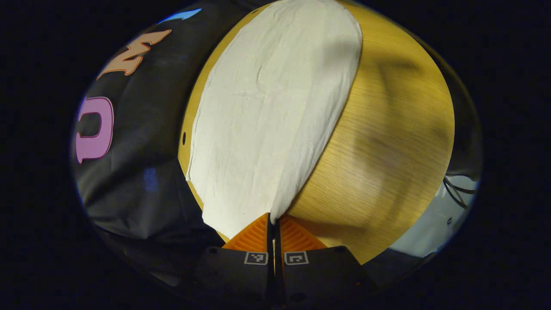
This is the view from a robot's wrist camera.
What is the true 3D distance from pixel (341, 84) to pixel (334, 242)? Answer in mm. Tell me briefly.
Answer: Just about 154 mm.
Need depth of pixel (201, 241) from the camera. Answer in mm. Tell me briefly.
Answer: Pixel (201, 241) sits about 364 mm away.
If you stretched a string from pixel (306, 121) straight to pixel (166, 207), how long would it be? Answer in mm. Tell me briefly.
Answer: 680 mm
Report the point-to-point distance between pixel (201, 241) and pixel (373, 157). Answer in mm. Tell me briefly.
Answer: Estimated: 568 mm.
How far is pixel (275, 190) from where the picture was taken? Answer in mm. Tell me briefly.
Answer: Close to 132 mm.
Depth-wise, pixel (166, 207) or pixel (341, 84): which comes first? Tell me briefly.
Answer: Pixel (341, 84), by the look of it.
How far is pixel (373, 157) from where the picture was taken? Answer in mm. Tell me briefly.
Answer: Depth: 79 mm.
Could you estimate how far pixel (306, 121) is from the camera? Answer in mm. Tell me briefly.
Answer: It's about 109 mm away.
